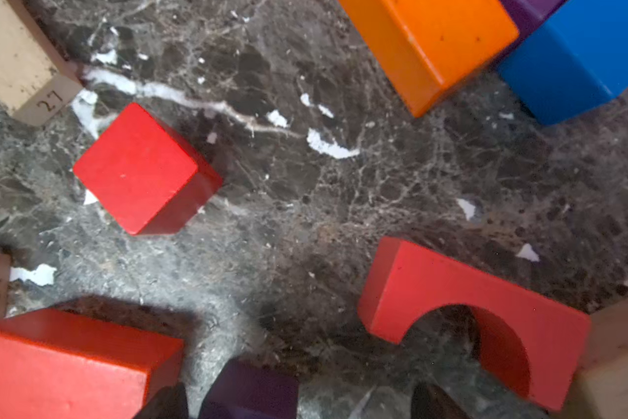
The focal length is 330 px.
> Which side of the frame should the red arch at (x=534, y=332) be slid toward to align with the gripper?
left
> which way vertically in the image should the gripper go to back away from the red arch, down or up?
down
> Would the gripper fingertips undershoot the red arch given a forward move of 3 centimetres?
no
